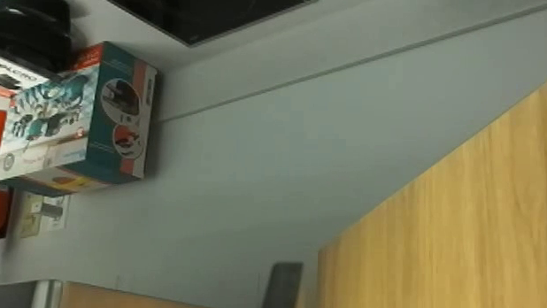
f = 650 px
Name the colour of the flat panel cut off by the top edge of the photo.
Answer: Black
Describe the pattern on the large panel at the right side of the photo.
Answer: It has a light brown wood-grain pattern.
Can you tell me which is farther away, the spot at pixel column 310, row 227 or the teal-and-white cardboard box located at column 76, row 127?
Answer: Comparing the spot at pixel column 310, row 227 with the teal-and-white cardboard box located at column 76, row 127, the object at greater depth is the teal-and-white cardboard box located at column 76, row 127.
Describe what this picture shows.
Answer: A tilted indoor view shows a printed cardboard box on the left, a plain grey surface in the middle, a wood-look panel on the right and part of a dark glossy panel at the top.
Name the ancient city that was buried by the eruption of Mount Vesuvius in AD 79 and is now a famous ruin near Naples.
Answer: The city was Pompeii.
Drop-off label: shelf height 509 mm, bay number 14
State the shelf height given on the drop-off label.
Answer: 509 mm
